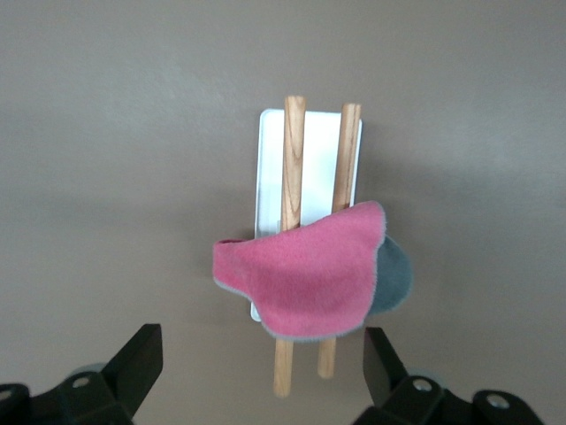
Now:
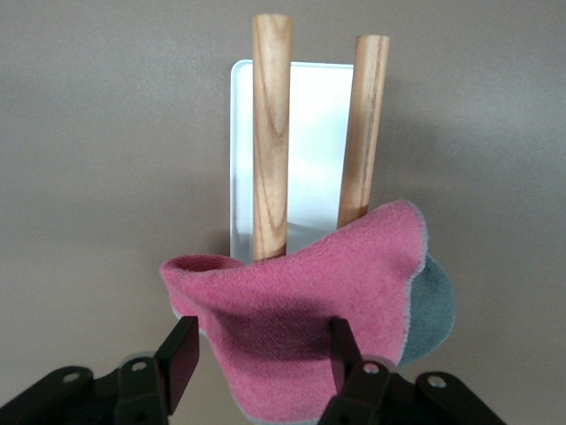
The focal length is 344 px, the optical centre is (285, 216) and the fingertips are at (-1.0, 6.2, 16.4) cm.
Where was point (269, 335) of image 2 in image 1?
[289, 276]
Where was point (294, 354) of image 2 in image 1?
[303, 288]
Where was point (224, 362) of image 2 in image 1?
[259, 298]
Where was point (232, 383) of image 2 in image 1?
[263, 312]
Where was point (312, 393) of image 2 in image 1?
[314, 316]
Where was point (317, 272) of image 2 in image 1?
[318, 236]
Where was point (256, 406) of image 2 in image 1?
[279, 324]
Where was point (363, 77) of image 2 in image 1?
[346, 127]
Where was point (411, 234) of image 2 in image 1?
[375, 219]
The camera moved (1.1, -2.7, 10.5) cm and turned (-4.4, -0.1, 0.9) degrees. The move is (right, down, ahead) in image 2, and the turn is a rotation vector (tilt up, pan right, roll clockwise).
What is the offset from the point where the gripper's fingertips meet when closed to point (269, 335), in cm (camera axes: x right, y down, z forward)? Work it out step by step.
Same point in image 1: (289, 276)
Lens distortion: small
With the camera's turn undone = (289, 276) rotated by (4.4, 0.1, -0.9) degrees = (290, 249)
Disparity in y = 249 - 335 = -86 px
Pixels from centre = 249 - 216 = 33 px
Depth = (focal length * move down - pixels from centre * move ahead) / disparity = (344 * (-2.7) - 33 * 10.5) / (-86) = (-928.8 - 346.5) / (-86) = -1275.3 / (-86) = 14.8 cm
Right of the camera = (x - centre x) * depth / focal length = (269 - 285) * 14.8 / 344 = -0.7 cm
Down from the camera = (y - centre y) * depth / focal length = (335 - 216) * 14.8 / 344 = 5.1 cm
Offset = (right, down, depth) - fingertips = (-0.7, 5.1, 14.8) - (-1.0, 6.2, 16.4) = (0.3, -1.1, -1.6) cm
Between the fingers? maybe
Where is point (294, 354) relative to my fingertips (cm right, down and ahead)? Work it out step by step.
Same point in image 1: (303, 288)
Lens distortion: small
With the camera's turn undone = (303, 288) rotated by (4.4, 0.1, -0.9) degrees = (304, 261)
Disparity in y = 261 - 354 = -93 px
Pixels from centre = 261 - 216 = 45 px
Depth = (focal length * move down - pixels from centre * move ahead) / disparity = (344 * (-2.7) - 45 * 10.5) / (-93) = (-928.8 - 472.5) / (-93) = -1401.3 / (-93) = 15.1 cm
Right of the camera = (x - centre x) * depth / focal length = (294 - 285) * 15.1 / 344 = 0.4 cm
Down from the camera = (y - centre y) * depth / focal length = (354 - 216) * 15.1 / 344 = 6.1 cm
Offset = (right, down, depth) - fingertips = (0.4, 6.1, 15.1) - (-1.0, 6.2, 16.4) = (1.4, -0.1, -1.3) cm
Between the fingers? yes
